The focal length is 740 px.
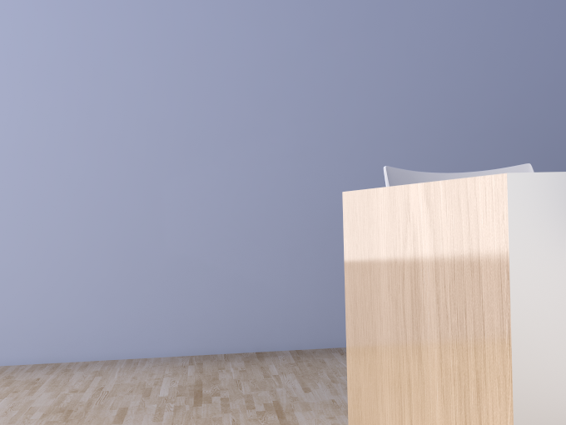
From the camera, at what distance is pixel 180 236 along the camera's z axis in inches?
136

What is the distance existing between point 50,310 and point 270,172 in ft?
3.88

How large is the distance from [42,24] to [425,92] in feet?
5.96

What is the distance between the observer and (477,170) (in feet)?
11.8

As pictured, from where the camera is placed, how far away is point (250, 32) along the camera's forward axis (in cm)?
349

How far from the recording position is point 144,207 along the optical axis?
3443 millimetres

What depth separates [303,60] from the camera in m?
3.51

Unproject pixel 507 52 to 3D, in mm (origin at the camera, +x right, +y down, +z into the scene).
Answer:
(1117, -798, 3620)

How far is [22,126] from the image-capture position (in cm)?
338

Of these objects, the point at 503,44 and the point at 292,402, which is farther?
the point at 503,44

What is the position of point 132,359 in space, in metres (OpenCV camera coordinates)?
(-0.69, 0.67, 3.43)

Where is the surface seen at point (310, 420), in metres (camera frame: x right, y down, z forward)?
(0.09, 0.66, 2.37)

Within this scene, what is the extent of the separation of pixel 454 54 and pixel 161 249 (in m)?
1.70

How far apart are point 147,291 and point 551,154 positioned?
2086mm

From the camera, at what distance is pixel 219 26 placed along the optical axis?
3.47 m

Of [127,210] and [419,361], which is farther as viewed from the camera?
[127,210]

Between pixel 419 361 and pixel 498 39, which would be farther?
pixel 498 39

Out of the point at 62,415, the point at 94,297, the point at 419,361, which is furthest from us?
the point at 94,297

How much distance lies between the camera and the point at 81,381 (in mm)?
3030

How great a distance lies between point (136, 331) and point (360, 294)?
6.69ft

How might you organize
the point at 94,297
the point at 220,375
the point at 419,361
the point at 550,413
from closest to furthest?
the point at 550,413
the point at 419,361
the point at 220,375
the point at 94,297

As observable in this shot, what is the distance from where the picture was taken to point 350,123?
3.54 meters

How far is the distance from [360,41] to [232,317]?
4.77 ft
